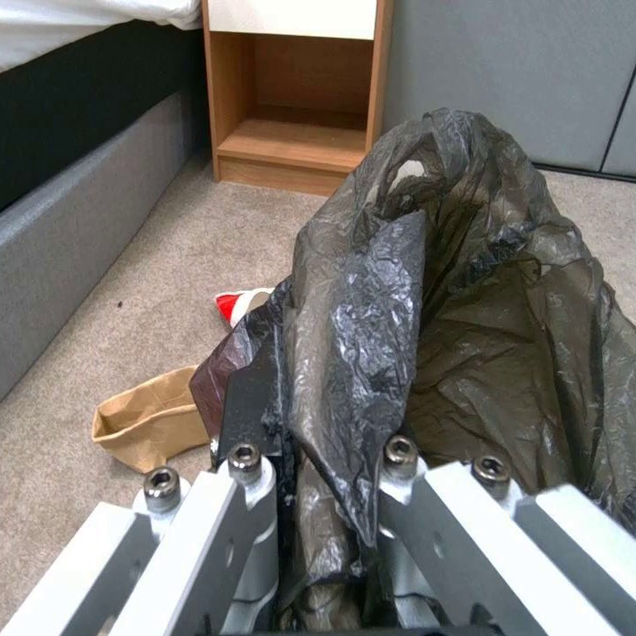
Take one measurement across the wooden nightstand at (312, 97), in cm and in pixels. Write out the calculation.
Real span ≈ 41.3 cm
Edges: (209, 97), (383, 97)
Span in pixels = 383 - 209 = 174 px
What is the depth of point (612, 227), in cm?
94.9
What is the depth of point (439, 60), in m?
1.087
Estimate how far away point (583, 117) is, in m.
1.052
